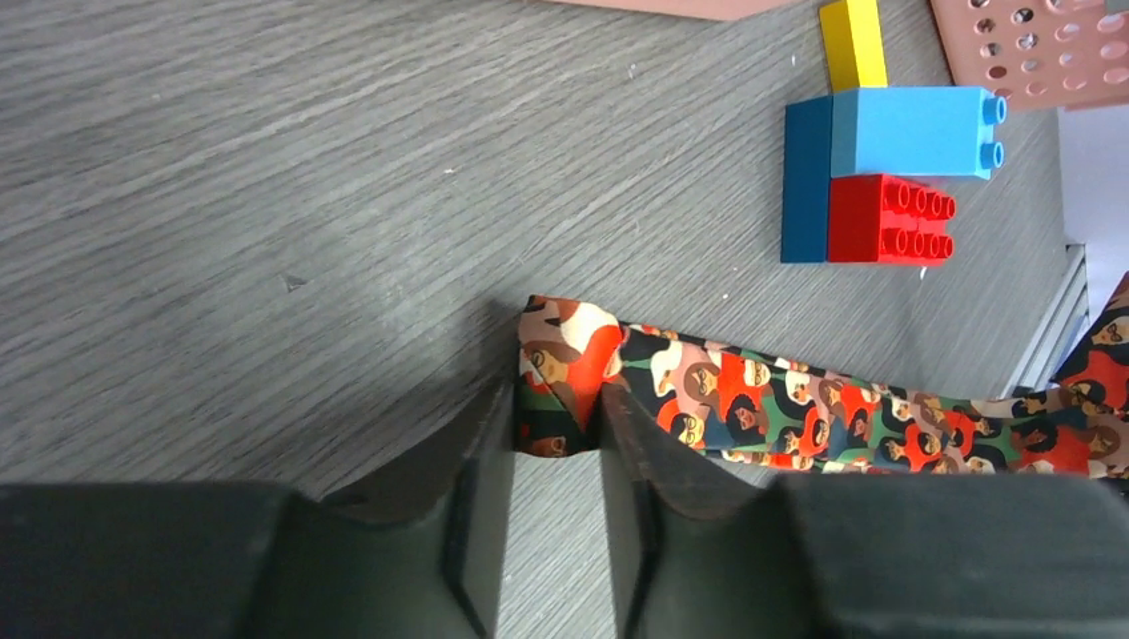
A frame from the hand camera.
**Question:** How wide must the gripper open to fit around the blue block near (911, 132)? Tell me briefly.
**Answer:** Just about 1.2 inches.

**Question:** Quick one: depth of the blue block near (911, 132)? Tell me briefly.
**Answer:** 8.2 inches or so.

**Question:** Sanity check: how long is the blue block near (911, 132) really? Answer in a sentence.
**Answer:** It's 2.3 inches long.

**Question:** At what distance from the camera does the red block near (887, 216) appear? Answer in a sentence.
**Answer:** I'd estimate 8.2 inches.

